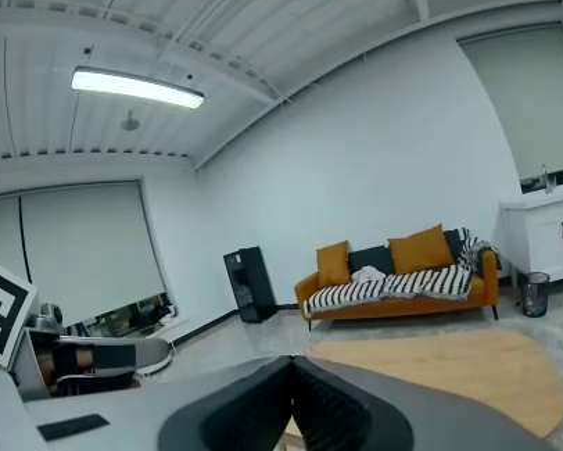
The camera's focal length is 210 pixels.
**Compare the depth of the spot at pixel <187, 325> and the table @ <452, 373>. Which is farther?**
the spot at pixel <187, 325>

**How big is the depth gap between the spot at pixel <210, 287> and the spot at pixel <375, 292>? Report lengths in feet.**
5.5 ft

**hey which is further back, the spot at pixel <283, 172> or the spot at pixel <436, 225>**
the spot at pixel <283, 172>

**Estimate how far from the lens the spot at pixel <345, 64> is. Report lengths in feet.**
6.7 ft

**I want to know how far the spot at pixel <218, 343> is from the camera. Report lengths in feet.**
7.5 ft

